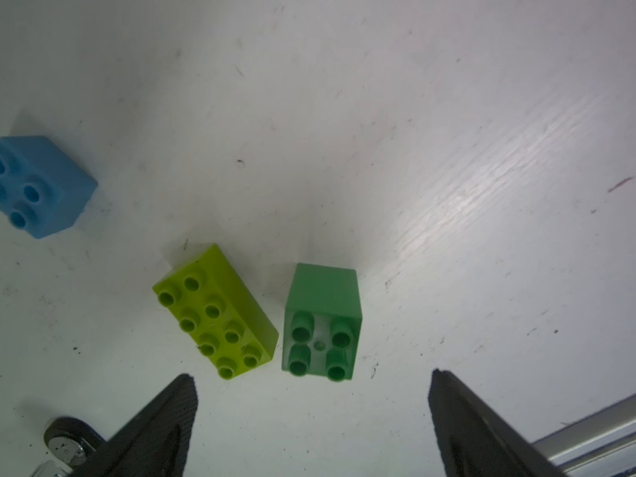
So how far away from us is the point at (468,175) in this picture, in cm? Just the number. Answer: 12.3
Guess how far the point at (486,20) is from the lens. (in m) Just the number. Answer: 0.103
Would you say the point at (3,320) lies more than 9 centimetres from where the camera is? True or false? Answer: true
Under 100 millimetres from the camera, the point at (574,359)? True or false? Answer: false
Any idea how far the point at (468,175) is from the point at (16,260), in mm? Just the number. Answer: 249
